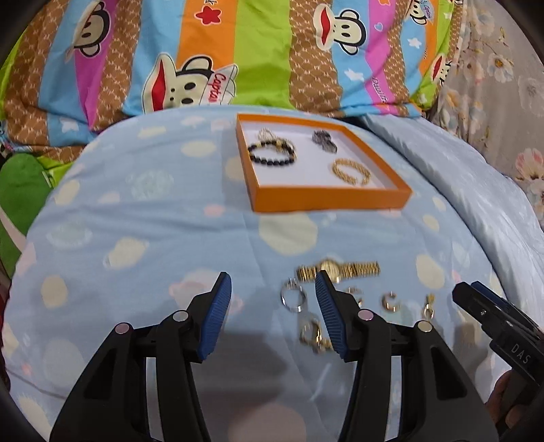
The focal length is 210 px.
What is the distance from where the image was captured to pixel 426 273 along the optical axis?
0.576 ft

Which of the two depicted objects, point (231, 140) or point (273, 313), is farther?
point (231, 140)

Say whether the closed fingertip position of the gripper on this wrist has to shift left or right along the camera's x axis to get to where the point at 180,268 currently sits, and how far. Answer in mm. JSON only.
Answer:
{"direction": "left", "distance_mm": 70}

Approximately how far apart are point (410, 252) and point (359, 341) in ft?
0.595

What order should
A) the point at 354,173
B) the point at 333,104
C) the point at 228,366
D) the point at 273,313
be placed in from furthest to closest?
the point at 333,104
the point at 354,173
the point at 273,313
the point at 228,366

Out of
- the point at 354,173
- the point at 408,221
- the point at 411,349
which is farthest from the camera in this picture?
the point at 354,173

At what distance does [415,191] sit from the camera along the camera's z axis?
0.967 feet

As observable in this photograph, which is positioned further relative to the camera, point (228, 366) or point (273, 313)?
point (273, 313)

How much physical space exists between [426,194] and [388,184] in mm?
107

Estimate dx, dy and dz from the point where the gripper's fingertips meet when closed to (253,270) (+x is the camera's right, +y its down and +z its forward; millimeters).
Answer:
(-14, 3, 26)

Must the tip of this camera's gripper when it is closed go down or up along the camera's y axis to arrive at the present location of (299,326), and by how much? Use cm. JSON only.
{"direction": "down", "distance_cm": 3.8}

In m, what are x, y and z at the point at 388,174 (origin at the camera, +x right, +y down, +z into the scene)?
(0.170, -0.068, 0.268)

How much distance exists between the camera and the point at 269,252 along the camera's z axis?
6.71 inches

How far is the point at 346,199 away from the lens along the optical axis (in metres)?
0.207

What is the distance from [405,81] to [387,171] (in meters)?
0.643

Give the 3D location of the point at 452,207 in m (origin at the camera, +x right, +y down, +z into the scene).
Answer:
(0.349, -0.027, 0.293)

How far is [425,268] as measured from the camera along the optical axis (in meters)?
0.180

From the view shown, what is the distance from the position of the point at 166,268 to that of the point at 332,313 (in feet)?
0.402

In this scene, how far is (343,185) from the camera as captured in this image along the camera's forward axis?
259 mm

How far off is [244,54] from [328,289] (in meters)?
0.510

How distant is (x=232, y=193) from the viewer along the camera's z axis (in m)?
0.213

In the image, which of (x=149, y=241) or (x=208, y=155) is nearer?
(x=149, y=241)

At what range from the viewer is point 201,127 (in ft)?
1.025

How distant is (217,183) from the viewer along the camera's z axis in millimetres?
221

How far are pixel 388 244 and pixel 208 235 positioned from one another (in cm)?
17.9

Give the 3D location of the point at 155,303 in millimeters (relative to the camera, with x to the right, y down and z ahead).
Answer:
(-82, 58, 123)

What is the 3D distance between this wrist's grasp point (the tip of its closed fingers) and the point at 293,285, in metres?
0.031
